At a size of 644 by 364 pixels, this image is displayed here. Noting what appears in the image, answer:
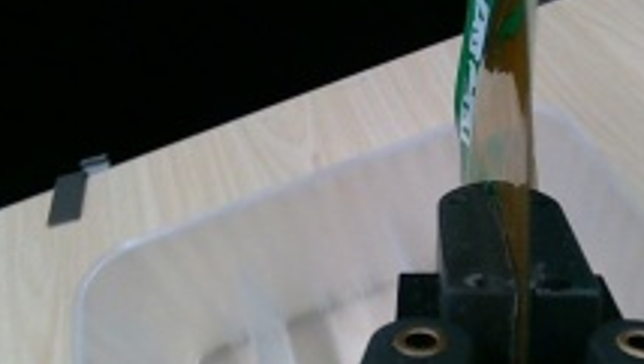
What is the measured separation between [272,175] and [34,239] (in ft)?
0.53

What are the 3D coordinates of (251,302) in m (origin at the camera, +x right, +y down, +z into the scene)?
(-0.036, 0.064, 0.357)

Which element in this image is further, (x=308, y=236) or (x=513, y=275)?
(x=308, y=236)

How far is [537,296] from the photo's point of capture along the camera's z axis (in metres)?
0.07

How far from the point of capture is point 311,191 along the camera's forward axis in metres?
0.32

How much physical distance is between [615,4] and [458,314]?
1.586 ft

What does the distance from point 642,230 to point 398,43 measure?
0.81m

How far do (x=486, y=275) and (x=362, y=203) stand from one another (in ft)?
0.82

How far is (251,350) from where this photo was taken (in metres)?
0.37

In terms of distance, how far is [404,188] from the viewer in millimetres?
328

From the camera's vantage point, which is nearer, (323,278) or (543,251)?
(543,251)

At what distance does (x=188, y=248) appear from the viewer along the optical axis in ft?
1.06

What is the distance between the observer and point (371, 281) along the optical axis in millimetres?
367

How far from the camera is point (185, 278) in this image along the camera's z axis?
334mm

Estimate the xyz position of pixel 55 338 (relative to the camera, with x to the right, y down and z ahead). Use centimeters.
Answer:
(-15.2, 9.1, 40.9)

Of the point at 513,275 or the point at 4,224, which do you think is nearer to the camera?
the point at 513,275

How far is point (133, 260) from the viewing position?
1.036 feet

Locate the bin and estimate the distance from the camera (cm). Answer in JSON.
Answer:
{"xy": [151, 323], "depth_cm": 33.6}
